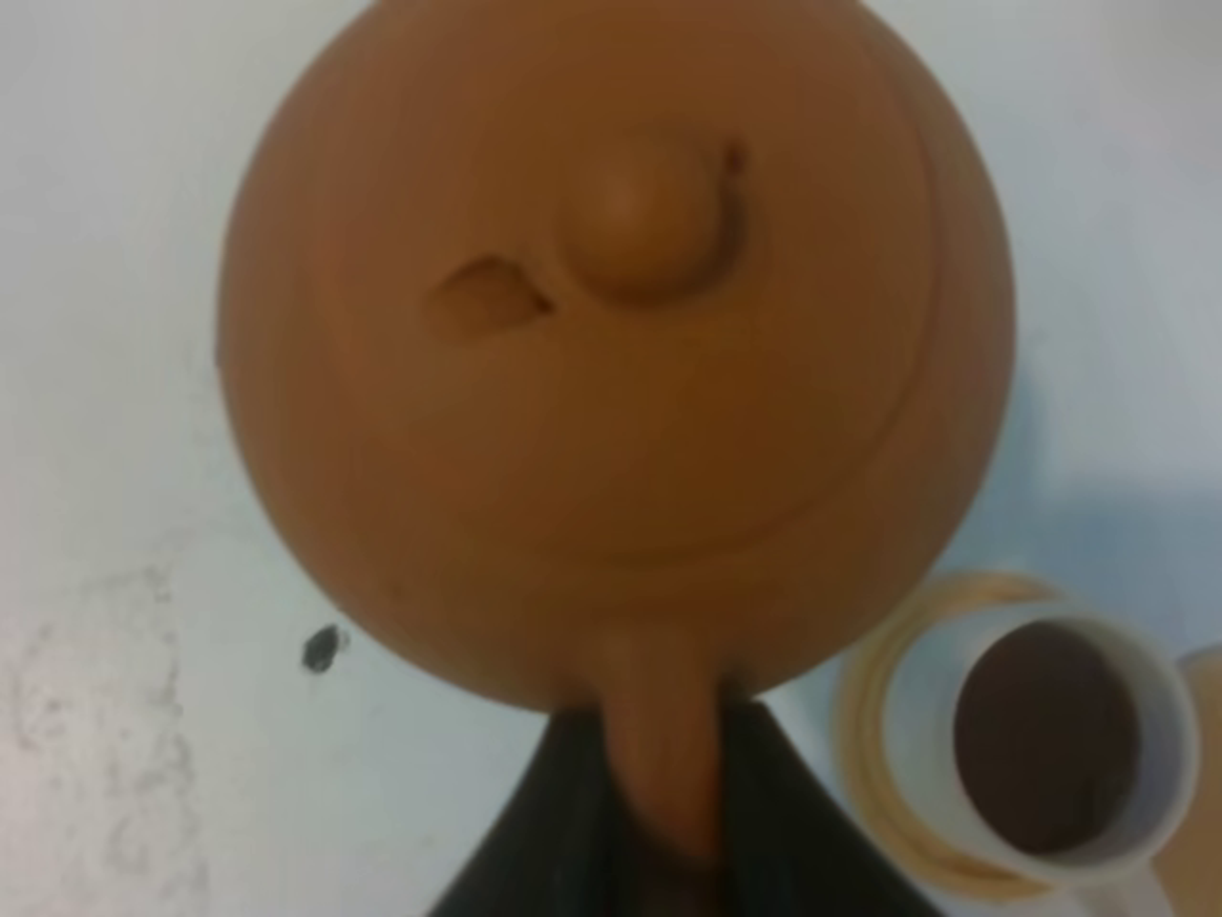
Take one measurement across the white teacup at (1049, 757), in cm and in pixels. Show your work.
Actual span ≈ 5.3 cm
Edge pixels: (999, 867), (1112, 624)
Apparent span = sqrt((1112 - 999)^2 + (867 - 624)^2) = 268 px
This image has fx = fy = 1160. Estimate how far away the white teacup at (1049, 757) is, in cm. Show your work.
Distance = focal length * actual span / apparent span = 1160 * 5.3 / 268 = 22.9 cm
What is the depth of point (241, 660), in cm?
25.4
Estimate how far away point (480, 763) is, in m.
0.257
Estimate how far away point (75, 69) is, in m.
0.269
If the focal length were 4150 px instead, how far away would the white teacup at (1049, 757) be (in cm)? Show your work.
Distance = focal length * actual span / apparent span = 4150 * 5.3 / 268 = 82.1 cm
